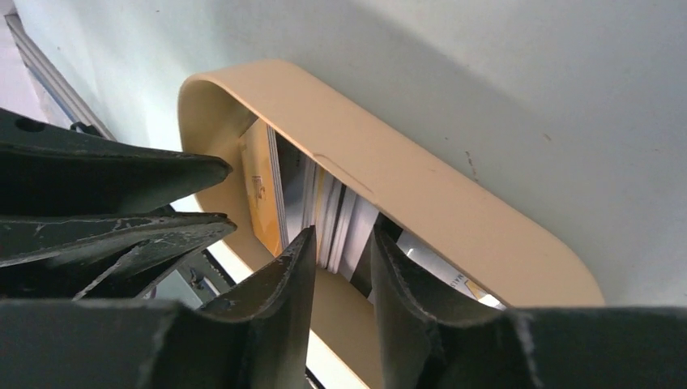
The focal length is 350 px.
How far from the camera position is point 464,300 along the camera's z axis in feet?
0.26

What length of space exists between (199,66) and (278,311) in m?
0.19

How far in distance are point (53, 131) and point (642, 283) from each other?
226 millimetres

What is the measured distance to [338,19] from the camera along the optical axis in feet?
0.43

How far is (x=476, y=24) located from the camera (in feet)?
0.33

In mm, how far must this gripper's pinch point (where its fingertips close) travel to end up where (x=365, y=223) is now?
16

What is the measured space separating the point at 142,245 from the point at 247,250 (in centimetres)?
5.8

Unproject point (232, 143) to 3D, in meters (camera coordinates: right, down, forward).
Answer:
(-0.061, -0.028, 0.187)

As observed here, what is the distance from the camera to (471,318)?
0.06 metres

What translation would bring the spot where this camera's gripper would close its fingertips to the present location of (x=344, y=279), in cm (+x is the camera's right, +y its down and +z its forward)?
(0.1, 2.9, 4.0)

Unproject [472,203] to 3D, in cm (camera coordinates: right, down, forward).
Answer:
(4.0, 0.3, 11.0)

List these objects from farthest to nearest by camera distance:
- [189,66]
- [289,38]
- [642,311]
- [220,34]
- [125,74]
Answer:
[125,74], [189,66], [220,34], [289,38], [642,311]

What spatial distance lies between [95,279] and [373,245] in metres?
0.12

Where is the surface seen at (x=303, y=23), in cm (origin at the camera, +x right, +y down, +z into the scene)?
(-1.8, -7.1, 14.3)

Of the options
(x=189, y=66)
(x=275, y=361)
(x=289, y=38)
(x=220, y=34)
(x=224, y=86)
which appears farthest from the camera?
(x=189, y=66)

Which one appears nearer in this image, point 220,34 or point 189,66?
point 220,34

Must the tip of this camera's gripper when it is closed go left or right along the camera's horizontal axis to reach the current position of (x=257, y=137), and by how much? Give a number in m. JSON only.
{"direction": "left", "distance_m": 0.042}

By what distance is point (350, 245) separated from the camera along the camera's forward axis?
0.567ft

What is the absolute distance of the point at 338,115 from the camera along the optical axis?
129 mm

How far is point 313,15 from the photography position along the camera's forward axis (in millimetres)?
138

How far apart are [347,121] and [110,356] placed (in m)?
0.11

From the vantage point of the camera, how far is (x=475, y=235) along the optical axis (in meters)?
0.10

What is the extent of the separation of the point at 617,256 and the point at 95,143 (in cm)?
20.4

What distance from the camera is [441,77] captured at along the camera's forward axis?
0.381 ft

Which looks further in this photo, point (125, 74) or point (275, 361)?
point (125, 74)

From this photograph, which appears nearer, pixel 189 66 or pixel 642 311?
pixel 642 311

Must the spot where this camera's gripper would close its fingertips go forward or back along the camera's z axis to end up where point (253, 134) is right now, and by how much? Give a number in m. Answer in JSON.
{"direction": "forward", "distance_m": 0.023}
